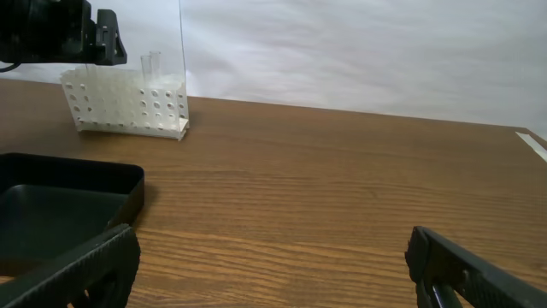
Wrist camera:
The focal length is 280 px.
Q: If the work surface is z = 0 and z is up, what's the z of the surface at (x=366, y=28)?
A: 173mm
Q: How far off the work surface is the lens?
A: 249mm
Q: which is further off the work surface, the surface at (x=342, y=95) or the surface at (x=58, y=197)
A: the surface at (x=342, y=95)
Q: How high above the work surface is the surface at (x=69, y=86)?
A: 75mm
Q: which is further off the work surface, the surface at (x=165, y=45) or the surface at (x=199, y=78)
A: the surface at (x=165, y=45)
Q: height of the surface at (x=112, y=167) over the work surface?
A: 40mm
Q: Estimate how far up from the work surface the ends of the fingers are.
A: 169mm
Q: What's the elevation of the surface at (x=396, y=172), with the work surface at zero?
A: 0mm
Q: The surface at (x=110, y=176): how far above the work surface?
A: 28mm
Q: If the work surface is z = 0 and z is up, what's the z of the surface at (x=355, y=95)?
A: 38mm
